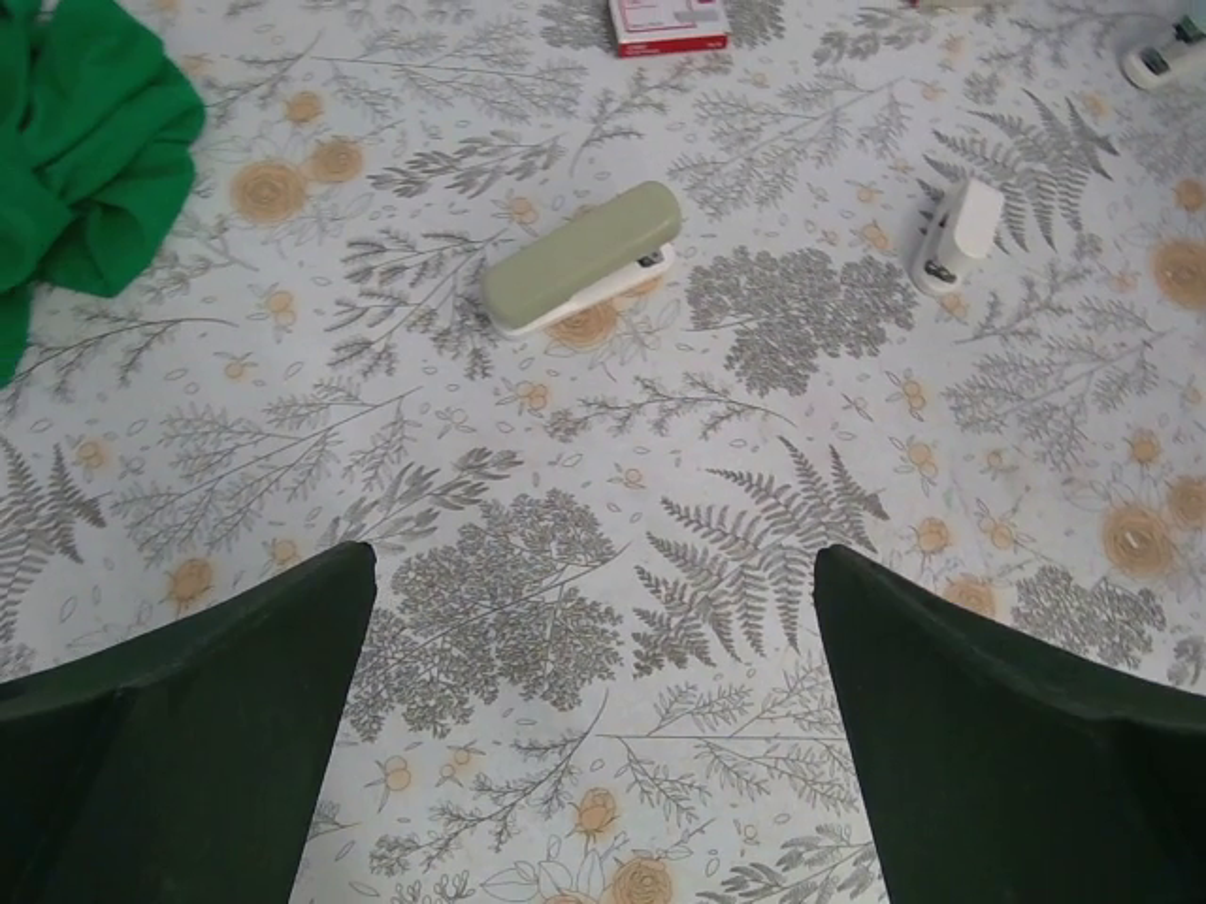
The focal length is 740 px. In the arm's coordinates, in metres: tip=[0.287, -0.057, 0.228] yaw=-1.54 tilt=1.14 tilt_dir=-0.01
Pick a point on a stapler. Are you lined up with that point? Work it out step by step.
Stapler: pixel (609, 249)
Where the gripper would land if lowered straight down: (555, 615)
Error right in the picture ≈ 0.021 m
Error up in the picture ≈ 0.169 m
Picture right, in the arm's axes = (cos(yaw), sin(yaw)) = (cos(-1.54), sin(-1.54)) = (0.031, -1.000)
Picture up, in the arm's axes = (-sin(yaw), cos(yaw)) = (1.000, 0.031)
Move = error right × picture right + error up × picture up = 0.021 × (0.031, -1.000) + 0.169 × (1.000, 0.031) = (0.170, -0.016) m
Target = tip + move = (0.287, -0.057) + (0.170, -0.016) = (0.457, -0.073) m
Length of the move = √(0.170² + (-0.016)²) = 0.171 m
Lined up (within 0.02 m)? 0.171 ≥ 0.02, so no
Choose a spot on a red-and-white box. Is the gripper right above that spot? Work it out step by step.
Red-and-white box: pixel (651, 27)
Where the gripper would land if lowered straight down: (555, 615)
Error right in the picture ≈ 0.048 m
Error up in the picture ≈ 0.338 m
Picture right, in the arm's axes = (cos(yaw), sin(yaw)) = (cos(-1.54), sin(-1.54)) = (0.031, -1.000)
Picture up, in the arm's axes = (-sin(yaw), cos(yaw)) = (1.000, 0.031)
Move = error right × picture right + error up × picture up = 0.048 × (0.031, -1.000) + 0.338 × (1.000, 0.031) = (0.339, -0.038) m
Target = tip + move = (0.287, -0.057) + (0.339, -0.038) = (0.626, -0.095) m
Length of the move = √(0.339² + (-0.038)²) = 0.341 m
Lined up (within 0.02 m)? 0.341 ≥ 0.02, so no
